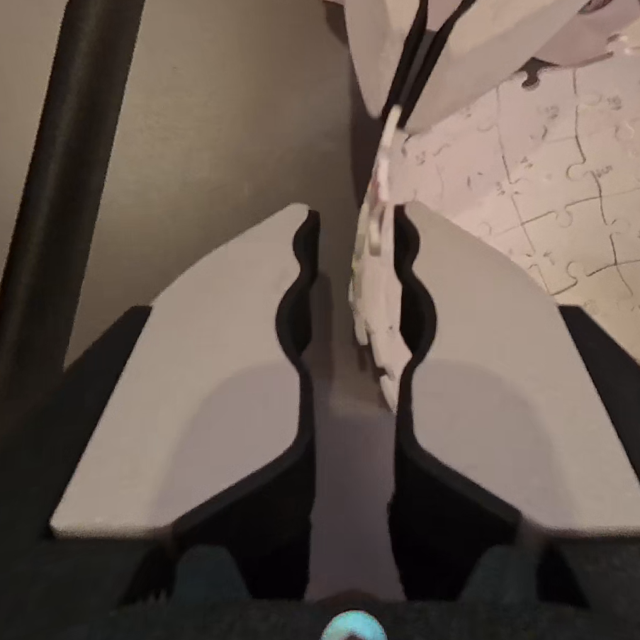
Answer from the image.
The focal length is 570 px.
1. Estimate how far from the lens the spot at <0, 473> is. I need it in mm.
74 mm
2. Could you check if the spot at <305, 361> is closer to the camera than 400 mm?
yep
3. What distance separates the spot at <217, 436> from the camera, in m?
0.076 m
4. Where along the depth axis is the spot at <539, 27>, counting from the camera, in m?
0.106 m
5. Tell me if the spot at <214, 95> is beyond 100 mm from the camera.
yep
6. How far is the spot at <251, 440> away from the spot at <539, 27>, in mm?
96 mm
